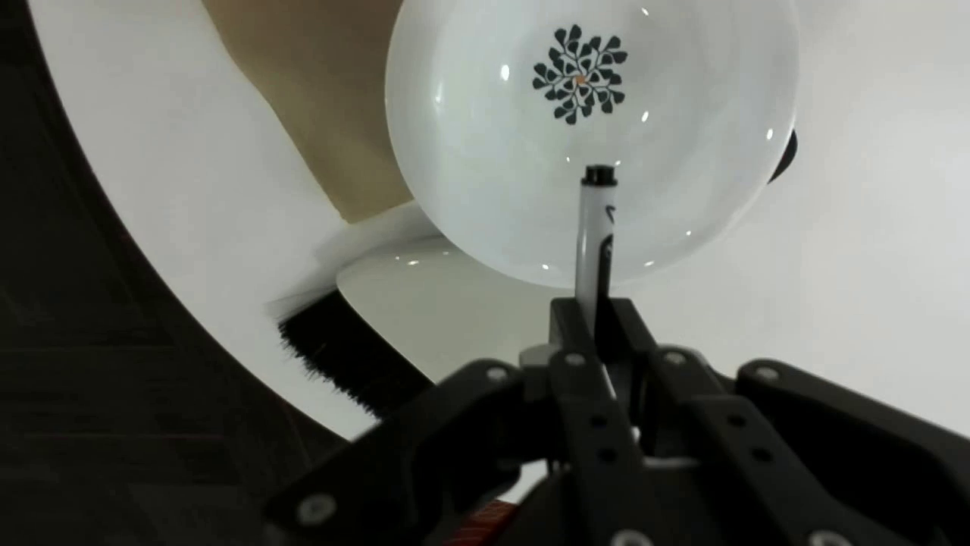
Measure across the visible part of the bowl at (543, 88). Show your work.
Real span ≈ 14.5 cm
Opposite edges: (392, 143), (786, 143)
Apparent span = 786 - 392 = 394 px
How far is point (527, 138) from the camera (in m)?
0.25
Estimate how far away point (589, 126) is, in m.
0.26
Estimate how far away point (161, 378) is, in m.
1.36
